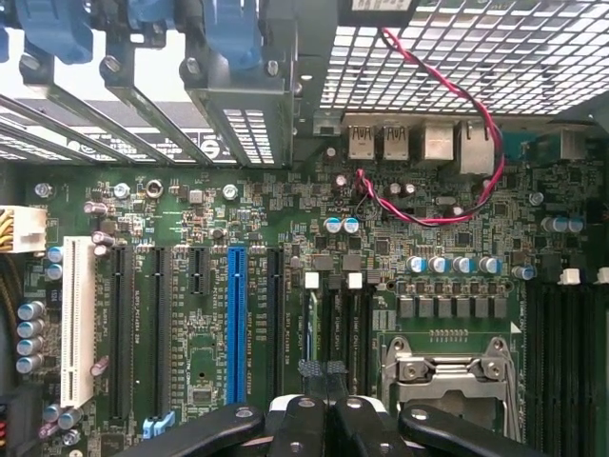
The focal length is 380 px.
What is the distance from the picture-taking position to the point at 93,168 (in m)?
0.204

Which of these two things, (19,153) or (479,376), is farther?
(479,376)

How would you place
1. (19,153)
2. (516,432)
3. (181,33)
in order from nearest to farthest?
1. (181,33)
2. (19,153)
3. (516,432)

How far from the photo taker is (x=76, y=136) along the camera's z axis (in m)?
0.151

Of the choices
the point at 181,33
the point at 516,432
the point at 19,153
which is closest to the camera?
the point at 181,33

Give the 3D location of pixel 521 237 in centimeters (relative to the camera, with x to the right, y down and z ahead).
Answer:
(12.5, 0.3, 21.2)

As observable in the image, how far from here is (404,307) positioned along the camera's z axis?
204mm

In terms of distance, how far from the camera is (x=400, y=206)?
0.682ft

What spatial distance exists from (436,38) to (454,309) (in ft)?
0.483

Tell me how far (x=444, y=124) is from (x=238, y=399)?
17.6cm

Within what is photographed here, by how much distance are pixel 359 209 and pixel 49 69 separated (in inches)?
5.96

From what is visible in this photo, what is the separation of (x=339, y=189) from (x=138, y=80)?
127 mm

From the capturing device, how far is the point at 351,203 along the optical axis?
0.685 ft

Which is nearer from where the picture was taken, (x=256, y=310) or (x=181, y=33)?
(x=181, y=33)

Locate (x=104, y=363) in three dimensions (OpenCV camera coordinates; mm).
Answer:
(-106, 69, 196)

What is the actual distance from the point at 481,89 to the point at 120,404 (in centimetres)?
22.7

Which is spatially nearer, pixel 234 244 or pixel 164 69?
pixel 164 69

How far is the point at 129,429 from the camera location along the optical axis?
0.664 ft

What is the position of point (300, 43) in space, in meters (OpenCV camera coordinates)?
(-0.001, -0.056, 0.110)

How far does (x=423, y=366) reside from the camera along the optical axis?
206mm

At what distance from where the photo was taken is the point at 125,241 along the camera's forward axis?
0.204 m

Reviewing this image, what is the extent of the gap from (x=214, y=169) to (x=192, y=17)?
120 mm

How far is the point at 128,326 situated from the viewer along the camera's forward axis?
19.9 centimetres
